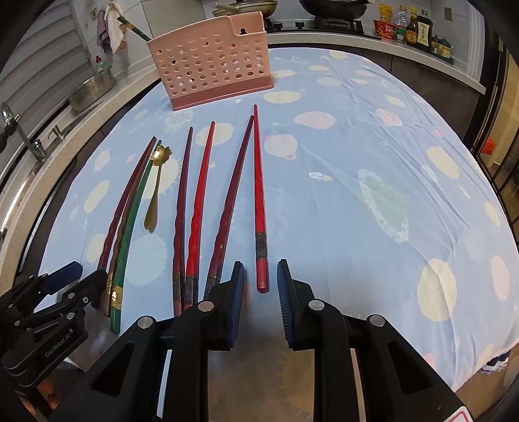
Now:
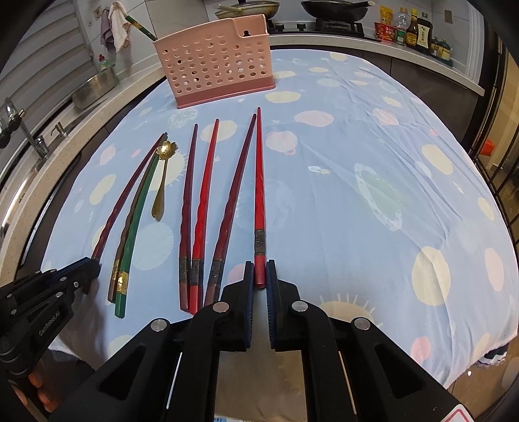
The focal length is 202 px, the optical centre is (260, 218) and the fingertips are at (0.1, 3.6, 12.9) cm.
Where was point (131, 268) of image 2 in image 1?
[124, 282]
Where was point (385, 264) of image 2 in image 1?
[390, 278]
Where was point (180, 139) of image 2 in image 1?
[175, 143]
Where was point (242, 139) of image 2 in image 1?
[239, 142]
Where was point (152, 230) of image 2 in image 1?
[146, 242]
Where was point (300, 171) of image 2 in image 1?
[301, 177]
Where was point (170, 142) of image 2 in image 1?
[163, 146]
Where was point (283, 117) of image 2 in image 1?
[282, 119]
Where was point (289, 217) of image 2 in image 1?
[289, 228]
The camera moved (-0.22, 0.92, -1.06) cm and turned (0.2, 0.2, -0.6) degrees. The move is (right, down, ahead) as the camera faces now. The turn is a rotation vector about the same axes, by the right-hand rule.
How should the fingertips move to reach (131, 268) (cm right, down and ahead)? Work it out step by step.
Match in image 1: (124, 282)
Lens distortion: too large to triangulate
Depth: about 14.4 cm
Right of the camera: about -11.2 cm
Down from the camera: about 4.3 cm
Offset = (right, down, depth) - fingertips = (-11.2, 4.3, 14.4) - (0.1, 3.6, 12.9) = (-11.3, 0.7, 1.5) cm
Would closing now pinch that exact spot? no
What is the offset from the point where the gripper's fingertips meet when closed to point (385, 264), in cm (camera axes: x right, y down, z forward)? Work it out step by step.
Match in image 1: (390, 278)
Lens distortion: too large to triangulate
Depth: about 11.9 cm
Right of the camera: about 8.7 cm
Down from the camera: about 3.2 cm
Offset = (right, down, depth) - fingertips = (8.7, 3.2, 11.9) - (0.1, 3.6, 12.9) = (8.6, -0.4, -1.0) cm
Would closing now pinch that exact spot? no
